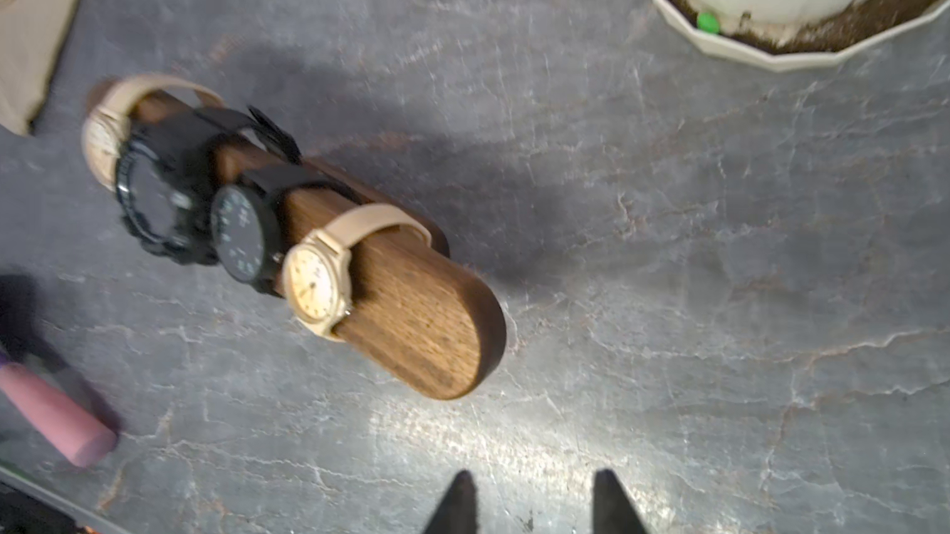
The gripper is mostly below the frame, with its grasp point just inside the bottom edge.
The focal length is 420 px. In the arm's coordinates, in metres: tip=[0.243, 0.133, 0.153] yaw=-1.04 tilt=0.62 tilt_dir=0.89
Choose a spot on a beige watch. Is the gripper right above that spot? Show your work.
Beige watch: pixel (315, 283)
Going straight down, the gripper lands at: (596, 388)
Error right in the picture ≈ -0.097 m
Error up in the picture ≈ 0.049 m
Picture right, in the arm's axes = (cos(yaw), sin(yaw)) = (cos(-1.04), sin(-1.04)) = (0.506, -0.862)
Picture up, in the arm's axes = (-sin(yaw), cos(yaw)) = (0.862, 0.506)
Move = error right × picture right + error up × picture up = -0.097 × (0.506, -0.862) + 0.049 × (0.862, 0.506) = (-0.007, 0.108) m
Target = tip + move = (0.243, 0.133) + (-0.007, 0.108) = (0.236, 0.241) m
Length of the move = √((-0.007)² + 0.108²) = 0.108 m
Lined up (within 0.02 m)? 0.108 ≥ 0.02, so no
